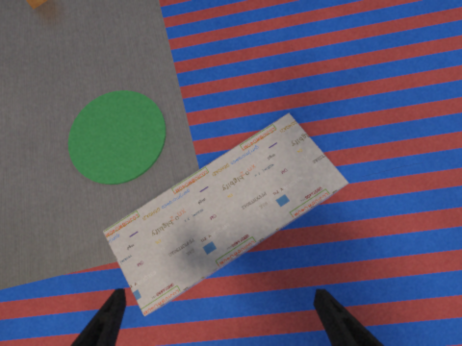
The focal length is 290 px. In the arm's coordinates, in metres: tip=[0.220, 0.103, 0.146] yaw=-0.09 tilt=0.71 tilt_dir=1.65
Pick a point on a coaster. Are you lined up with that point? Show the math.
Coaster: pixel (116, 137)
Where the gripper would land if it went straight down: (230, 279)
Offset right in the image ≈ -0.106 m
Offset up in the image ≈ 0.131 m
Image right, in the arm's axes = (cos(yaw), sin(yaw)) = (cos(-0.09), sin(-0.09)) = (0.996, -0.090)
Image up, in the arm's axes = (-sin(yaw), cos(yaw)) = (0.090, 0.996)
Move = offset right × image right + offset up × image up = -0.106 × (0.996, -0.090) + 0.131 × (0.090, 0.996) = (-0.094, 0.140) m
New position = tip + move = (0.220, 0.103) + (-0.094, 0.140) = (0.126, 0.243) m
Distance to move = √((-0.094)² + 0.140²) = 0.169 m
Lined up (within 0.02 m)? 0.169 ≥ 0.02, so no
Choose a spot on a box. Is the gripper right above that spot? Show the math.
Box: pixel (221, 212)
Where the gripper would land if it went straight down: (230, 279)
Offset right in the image ≈ -0.002 m
Offset up in the image ≈ 0.047 m
Image right, in the arm's axes = (cos(yaw), sin(yaw)) = (cos(-0.09), sin(-0.09)) = (0.996, -0.090)
Image up, in the arm's axes = (-sin(yaw), cos(yaw)) = (0.090, 0.996)
Move = offset right × image right + offset up × image up = -0.002 × (0.996, -0.090) + 0.047 × (0.090, 0.996) = (0.002, 0.047) m
New position = tip + move = (0.220, 0.103) + (0.002, 0.047) = (0.222, 0.150) m
Distance to move = √(0.002² + 0.047²) = 0.047 m
Lined up (within 0.02 m)? 0.047 ≥ 0.02, so no
